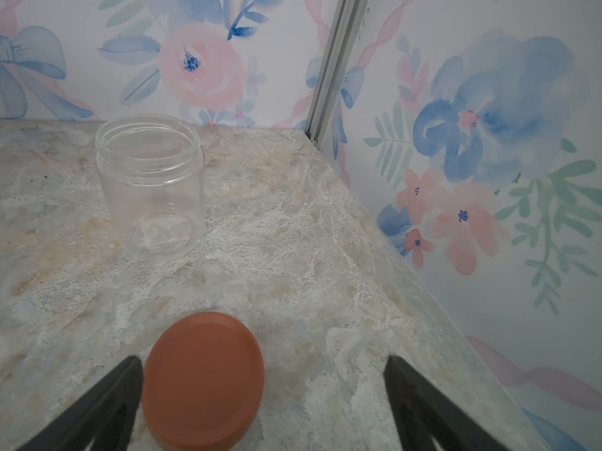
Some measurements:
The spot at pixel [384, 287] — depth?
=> ~286 millimetres
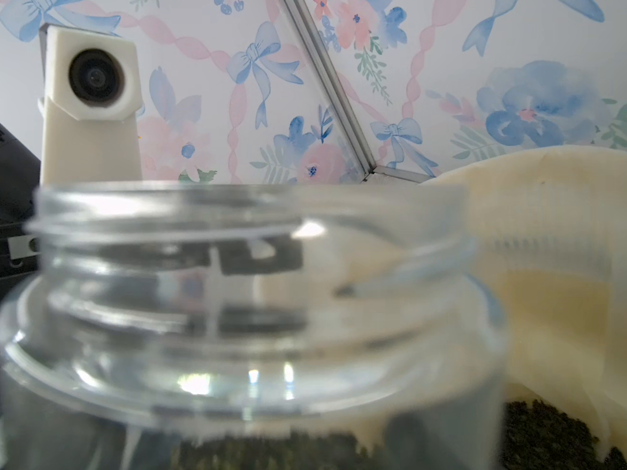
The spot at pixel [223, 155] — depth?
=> ~691 millimetres
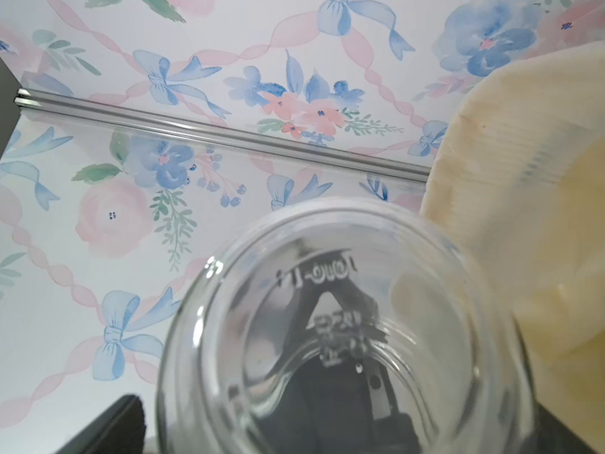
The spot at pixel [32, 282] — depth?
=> ~725 millimetres
